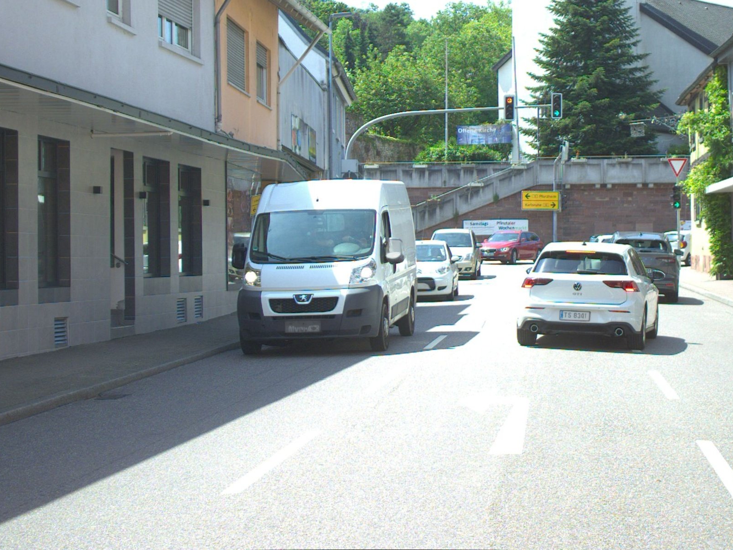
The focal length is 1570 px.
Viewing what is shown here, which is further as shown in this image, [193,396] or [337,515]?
[193,396]

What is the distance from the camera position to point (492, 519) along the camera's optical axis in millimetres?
8517

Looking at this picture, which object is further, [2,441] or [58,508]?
[2,441]

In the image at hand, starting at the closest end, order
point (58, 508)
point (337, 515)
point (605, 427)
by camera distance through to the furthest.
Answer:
1. point (337, 515)
2. point (58, 508)
3. point (605, 427)

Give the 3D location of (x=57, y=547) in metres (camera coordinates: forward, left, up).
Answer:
(8.15, 1.60, -1.40)

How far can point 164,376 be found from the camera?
18574 millimetres

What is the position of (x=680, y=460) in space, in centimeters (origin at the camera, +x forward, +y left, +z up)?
(1088, -217, -128)

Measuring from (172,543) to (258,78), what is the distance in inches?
993

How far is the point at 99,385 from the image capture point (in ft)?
54.3

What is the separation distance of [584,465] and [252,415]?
4.44 metres

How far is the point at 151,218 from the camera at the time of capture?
79.8 ft

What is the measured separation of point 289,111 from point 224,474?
86.8 ft

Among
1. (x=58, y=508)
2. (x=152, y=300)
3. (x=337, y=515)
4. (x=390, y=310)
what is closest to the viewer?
(x=337, y=515)

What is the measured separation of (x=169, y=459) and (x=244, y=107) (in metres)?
19.6

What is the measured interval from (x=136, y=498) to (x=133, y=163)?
15149 millimetres

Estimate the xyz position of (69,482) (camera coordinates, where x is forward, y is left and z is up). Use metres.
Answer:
(10.39, 1.96, -1.36)

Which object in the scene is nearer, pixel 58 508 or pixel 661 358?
pixel 58 508

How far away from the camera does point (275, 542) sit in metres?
8.05

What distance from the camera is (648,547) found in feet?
26.3

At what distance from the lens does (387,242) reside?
911 inches

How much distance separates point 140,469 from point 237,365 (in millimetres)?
8838

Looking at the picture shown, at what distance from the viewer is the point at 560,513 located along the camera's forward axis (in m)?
8.66

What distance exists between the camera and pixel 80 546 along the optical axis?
8.12 metres
